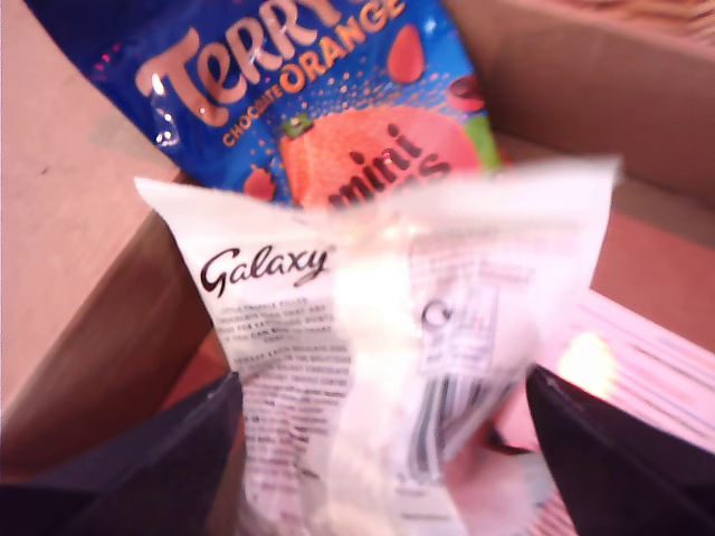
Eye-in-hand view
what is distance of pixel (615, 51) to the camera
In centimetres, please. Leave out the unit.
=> 16.6
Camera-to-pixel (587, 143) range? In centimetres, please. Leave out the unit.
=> 20.4
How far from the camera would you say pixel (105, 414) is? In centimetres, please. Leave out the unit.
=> 17.7
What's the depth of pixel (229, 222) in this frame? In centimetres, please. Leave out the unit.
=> 14.4
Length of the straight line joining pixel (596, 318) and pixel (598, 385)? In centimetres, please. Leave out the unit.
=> 2.4
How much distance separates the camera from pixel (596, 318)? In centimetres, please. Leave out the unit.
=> 18.3
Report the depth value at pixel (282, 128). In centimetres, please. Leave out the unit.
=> 17.4
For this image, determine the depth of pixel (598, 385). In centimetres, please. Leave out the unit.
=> 17.5
